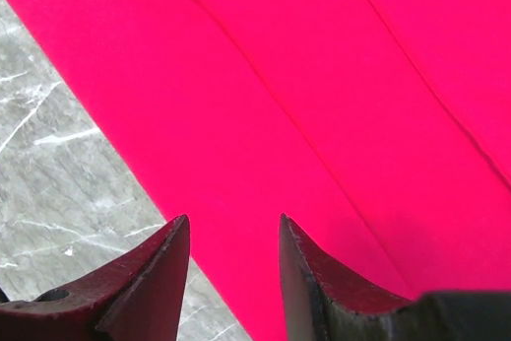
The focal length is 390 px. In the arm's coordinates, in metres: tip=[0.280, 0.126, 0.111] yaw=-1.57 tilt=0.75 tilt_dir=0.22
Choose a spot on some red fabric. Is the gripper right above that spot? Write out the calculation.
Red fabric: pixel (357, 90)
Spot straight below the gripper: (269, 184)
Error right in the image ~ 0.051 m
Error up in the image ~ 0.058 m
Image right, in the arm's axes = (cos(yaw), sin(yaw)) = (cos(-1.57), sin(-1.57)) = (0.001, -1.000)
Image up, in the arm's axes = (-sin(yaw), cos(yaw)) = (1.000, 0.001)
Move = error right * image right + error up * image up = 0.051 * (0.001, -1.000) + 0.058 * (1.000, 0.001) = (0.058, -0.051) m
New position = tip + move = (0.280, 0.126) + (0.058, -0.051) = (0.338, 0.075) m
Length of the move = sqrt(0.058**2 + (-0.051)**2) = 0.077 m
Lined up (within 0.02 m)? 0.077 >= 0.02, so no
